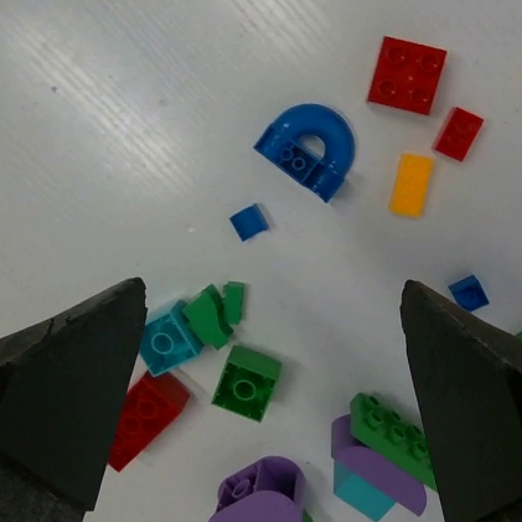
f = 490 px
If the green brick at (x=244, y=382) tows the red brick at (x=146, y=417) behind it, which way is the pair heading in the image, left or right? Right
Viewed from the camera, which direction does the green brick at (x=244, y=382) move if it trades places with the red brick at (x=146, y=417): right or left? Left
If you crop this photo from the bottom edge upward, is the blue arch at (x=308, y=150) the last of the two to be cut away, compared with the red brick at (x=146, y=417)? Yes
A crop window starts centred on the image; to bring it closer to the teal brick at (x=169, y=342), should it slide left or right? Left
